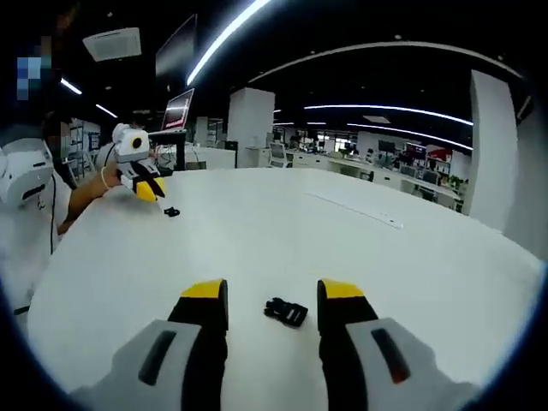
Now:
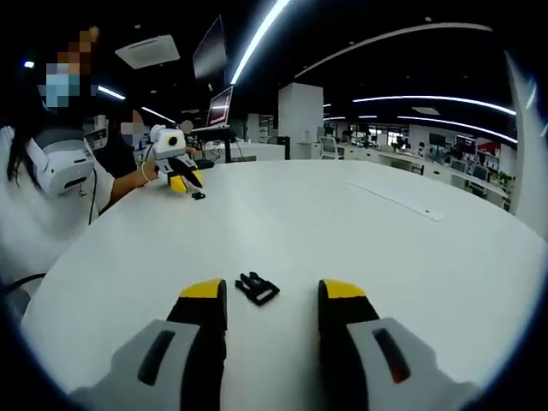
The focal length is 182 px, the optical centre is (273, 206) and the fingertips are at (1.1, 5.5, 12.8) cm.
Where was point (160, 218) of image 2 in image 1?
[130, 231]
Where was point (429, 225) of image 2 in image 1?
[393, 233]
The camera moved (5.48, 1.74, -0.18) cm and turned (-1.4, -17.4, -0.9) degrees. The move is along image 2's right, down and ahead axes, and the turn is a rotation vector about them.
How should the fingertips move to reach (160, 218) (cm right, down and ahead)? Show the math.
Match in image 1: (130, 231)
Lens distortion: too large to triangulate
Depth by eye ≈ 25.0 cm
Right of the camera ≈ -18.0 cm
Down from the camera ≈ 1.9 cm
From the fingertips = (right, down, depth) − fingertips = (-18.0, 1.9, 25.0) − (1.1, 5.5, 12.8) = (-19.1, -3.6, 12.2) cm
Between the fingers? no
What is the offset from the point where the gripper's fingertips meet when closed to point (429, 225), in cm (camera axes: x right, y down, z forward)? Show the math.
Match in image 1: (393, 233)
Lens distortion: too large to triangulate
Depth by eye ≈ 21.8 cm
Right of the camera ≈ 25.8 cm
Down from the camera ≈ 3.1 cm
From the fingertips = (right, down, depth) − fingertips = (25.8, 3.1, 21.8) − (1.1, 5.5, 12.8) = (24.7, -2.4, 9.0) cm
Between the fingers? no
